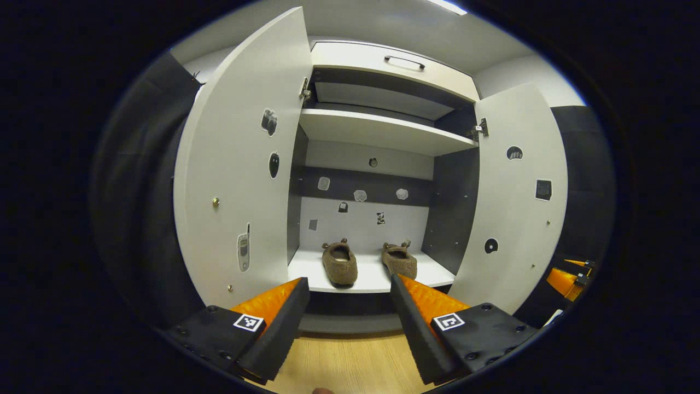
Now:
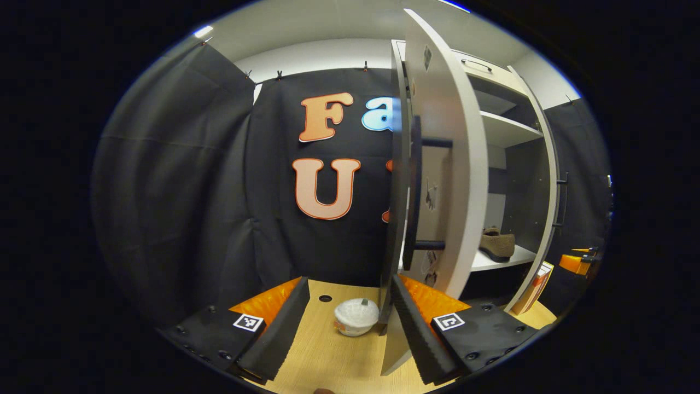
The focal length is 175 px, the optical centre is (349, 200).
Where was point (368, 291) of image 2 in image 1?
hidden
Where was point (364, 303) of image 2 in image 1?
hidden
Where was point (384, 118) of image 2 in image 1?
hidden
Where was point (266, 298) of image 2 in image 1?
on the gripper
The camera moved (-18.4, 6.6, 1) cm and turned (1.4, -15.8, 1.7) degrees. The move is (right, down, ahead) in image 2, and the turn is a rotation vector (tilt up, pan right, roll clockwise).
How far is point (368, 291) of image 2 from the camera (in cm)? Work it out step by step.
Same point in image 1: hidden, so can't triangulate
Depth by eye ≈ 74.7 cm
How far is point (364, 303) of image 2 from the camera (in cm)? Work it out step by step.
Same point in image 1: hidden, so can't triangulate
Depth by eye ≈ 43.1 cm
